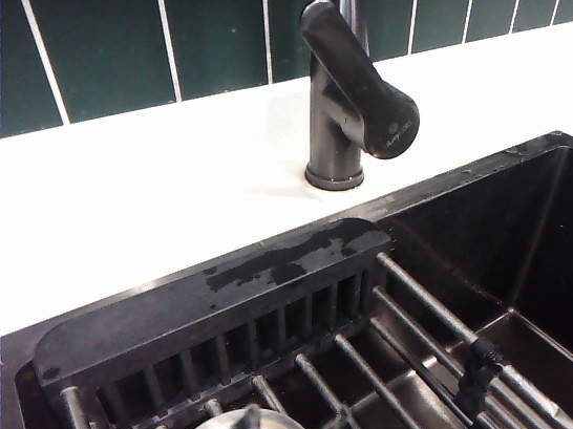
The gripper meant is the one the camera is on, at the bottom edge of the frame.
1. Which way should the end effector shift to line up with the faucet at (352, 98), left or right?
right
2. In gripper-forward terms, how far away is the faucet at (352, 98) from the tips? Give it in inches.
8.6
